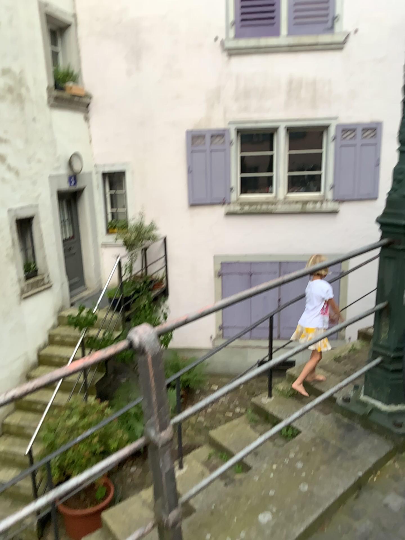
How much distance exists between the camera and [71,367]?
1.26 m

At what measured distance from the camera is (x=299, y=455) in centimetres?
213

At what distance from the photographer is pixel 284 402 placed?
14.1 ft

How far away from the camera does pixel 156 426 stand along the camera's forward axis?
1.34 metres

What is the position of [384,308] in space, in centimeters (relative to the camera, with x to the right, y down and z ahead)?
(88, 19, 219)

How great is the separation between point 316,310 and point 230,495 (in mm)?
2461

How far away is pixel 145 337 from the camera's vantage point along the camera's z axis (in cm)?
127

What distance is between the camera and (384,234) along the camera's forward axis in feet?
6.92

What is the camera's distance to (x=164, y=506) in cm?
143

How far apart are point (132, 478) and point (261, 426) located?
3.99 ft

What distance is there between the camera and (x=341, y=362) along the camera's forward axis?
4.59 metres

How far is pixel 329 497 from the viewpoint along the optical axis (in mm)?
1881

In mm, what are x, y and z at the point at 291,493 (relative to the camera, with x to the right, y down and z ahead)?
(375, 963, 1914)

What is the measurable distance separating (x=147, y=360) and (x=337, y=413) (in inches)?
59.7

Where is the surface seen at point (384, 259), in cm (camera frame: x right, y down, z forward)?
(86, -4, 213)
